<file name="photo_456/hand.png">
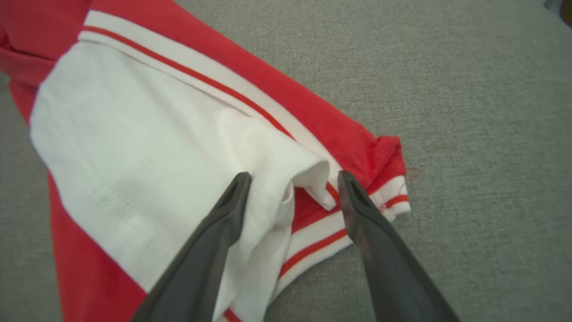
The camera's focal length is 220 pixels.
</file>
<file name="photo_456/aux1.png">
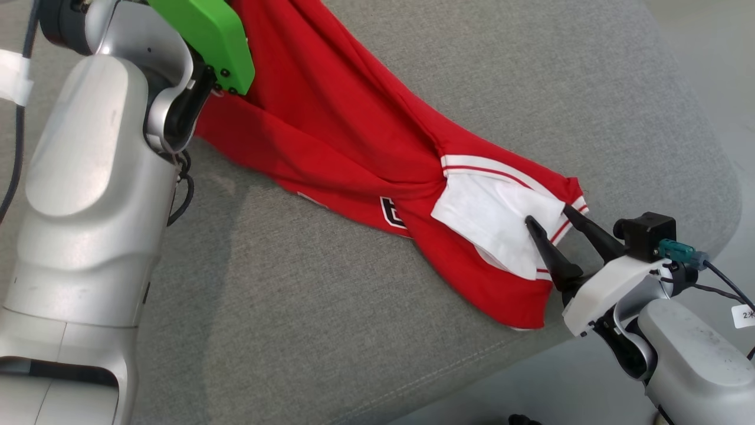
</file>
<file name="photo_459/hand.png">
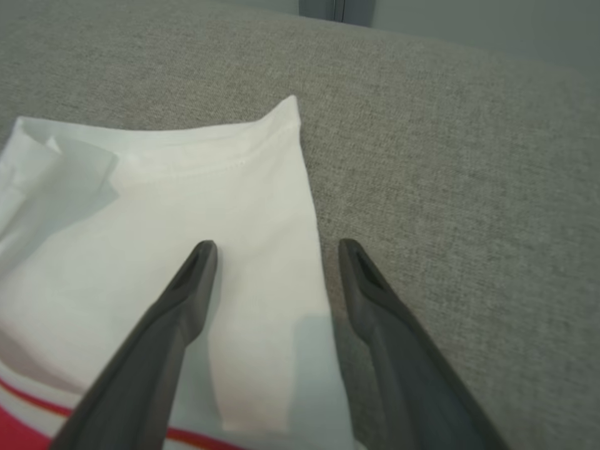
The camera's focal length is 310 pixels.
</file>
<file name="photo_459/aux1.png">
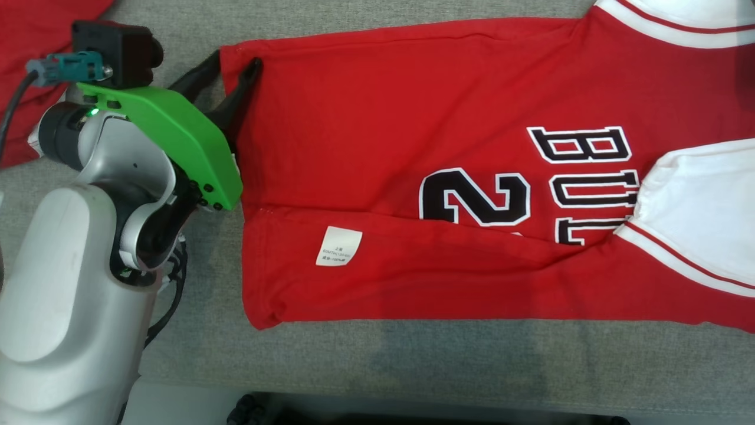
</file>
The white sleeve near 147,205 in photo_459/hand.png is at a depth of 4.3 inches.
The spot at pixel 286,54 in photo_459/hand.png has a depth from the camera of 5.4 inches.
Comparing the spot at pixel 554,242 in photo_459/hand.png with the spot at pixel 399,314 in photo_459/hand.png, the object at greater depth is the spot at pixel 554,242 in photo_459/hand.png.
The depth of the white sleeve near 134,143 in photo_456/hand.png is 5.3 inches.
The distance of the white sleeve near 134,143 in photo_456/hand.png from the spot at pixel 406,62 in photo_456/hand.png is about 7.2 inches.
